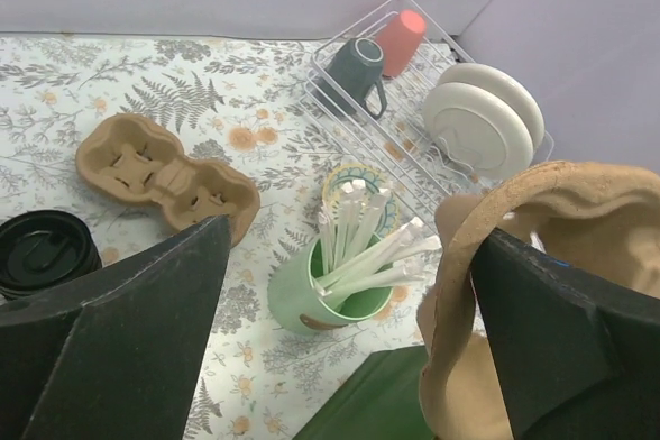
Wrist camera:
Q: How distant is the lid at pixel column 48, row 249 from the gripper fingertips? Answer in cm. Round it.
A: 42
